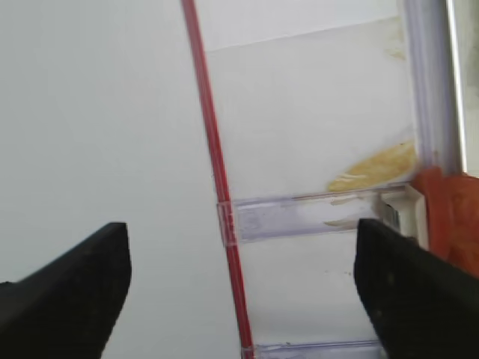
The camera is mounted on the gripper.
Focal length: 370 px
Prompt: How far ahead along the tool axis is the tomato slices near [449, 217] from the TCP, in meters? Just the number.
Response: 0.110

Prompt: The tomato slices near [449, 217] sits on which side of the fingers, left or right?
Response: right

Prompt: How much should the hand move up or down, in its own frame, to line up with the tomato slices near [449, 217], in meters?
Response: 0.053 down

